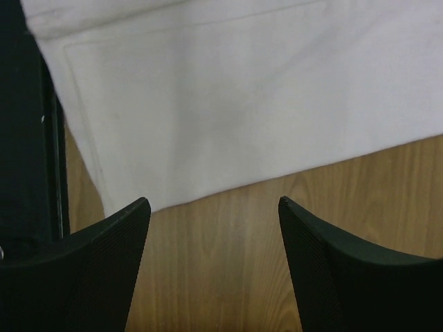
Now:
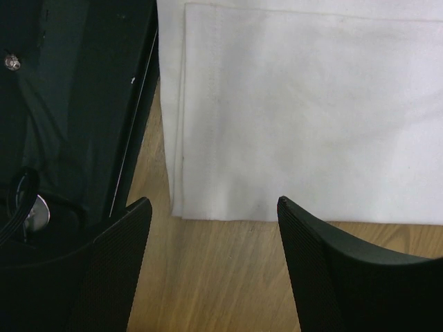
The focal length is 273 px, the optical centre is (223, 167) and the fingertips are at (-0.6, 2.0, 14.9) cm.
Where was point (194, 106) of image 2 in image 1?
[98, 126]
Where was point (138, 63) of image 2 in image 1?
[43, 103]
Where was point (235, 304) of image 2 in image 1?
[188, 279]
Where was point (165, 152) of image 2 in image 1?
[87, 169]
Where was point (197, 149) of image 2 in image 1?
[110, 160]
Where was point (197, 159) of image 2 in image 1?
[112, 168]
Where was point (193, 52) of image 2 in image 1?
[83, 83]
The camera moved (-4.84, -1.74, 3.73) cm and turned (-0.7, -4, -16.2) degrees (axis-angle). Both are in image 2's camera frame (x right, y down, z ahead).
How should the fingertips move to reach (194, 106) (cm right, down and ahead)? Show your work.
In image 1: (98, 126)
Lens distortion: small
Corrected for the turn = (98, 126) rotated by (0.7, 4, 16.2) degrees = (136, 94)
Disparity in x = 136 - 194 = -58 px
Pixels from centre = 136 - 223 = -87 px
Depth = (focal length · move right - pixels from centre · move ahead) / disparity = (273 · (-4.84) - (-87) · 3.73) / (-58) = (-1321.32 - (-324.51)) / (-58) = -996.81 / (-58) = 17.2 cm
Right of the camera = (x - centre x) · depth / focal length = (194 - 223) · 17.2 / 273 = -1.8 cm
Down from the camera = (y - centre y) · depth / focal length = (106 - 167) · 17.2 / 273 = -3.8 cm
From the fingertips = (right, down, depth) - fingertips = (-1.8, -3.8, 17.2) - (-0.6, 2.0, 14.9) = (-1.2, -5.8, 2.3) cm
Between the fingers? no
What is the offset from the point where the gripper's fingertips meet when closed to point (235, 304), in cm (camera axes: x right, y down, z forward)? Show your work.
In image 1: (188, 279)
Lens distortion: small
Corrected for the turn = (188, 279) rotated by (0.7, 4, 16.2) degrees = (178, 263)
Disparity in x = 178 - 235 = -57 px
Pixels from centre = 178 - 223 = -45 px
Depth = (focal length · move right - pixels from centre · move ahead) / disparity = (273 · (-4.84) - (-45) · 3.73) / (-57) = (-1321.32 - (-167.85)) / (-57) = -1153.47 / (-57) = 20.2 cm
Right of the camera ≈ 0.9 cm
Down from the camera ≈ 10.3 cm
From the fingertips = (right, down, depth) - fingertips = (0.9, 10.3, 20.2) - (-0.6, 2.0, 14.9) = (1.5, 8.3, 5.3) cm
Between the fingers? no
